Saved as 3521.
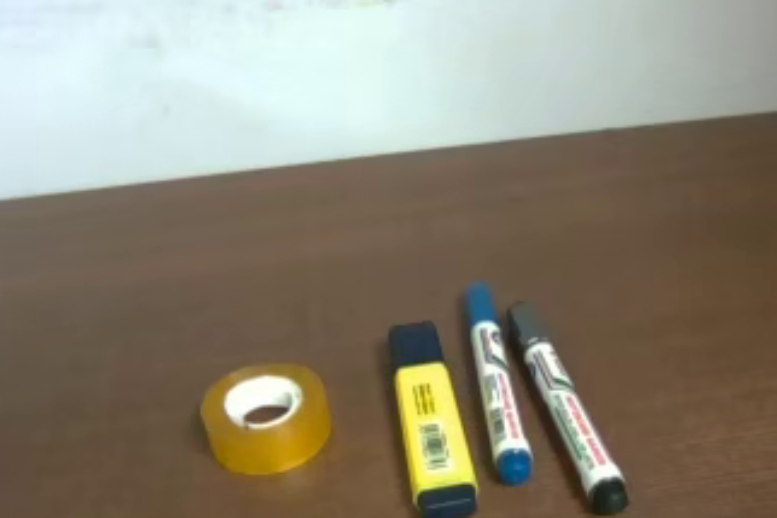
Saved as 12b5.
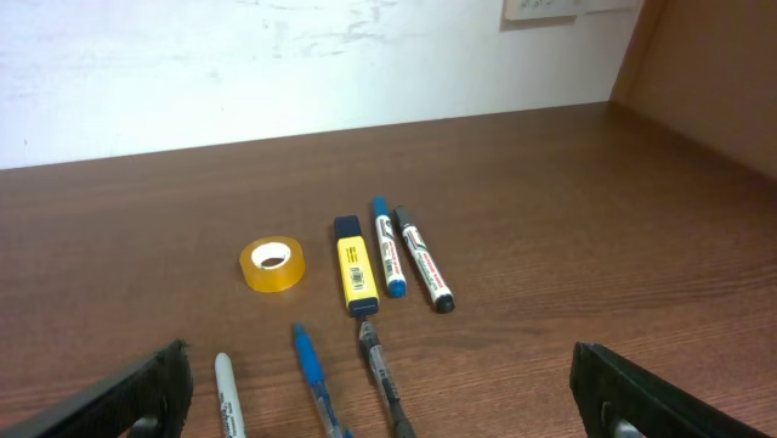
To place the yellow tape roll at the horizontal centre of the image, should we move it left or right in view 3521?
right

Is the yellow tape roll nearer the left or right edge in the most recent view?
left

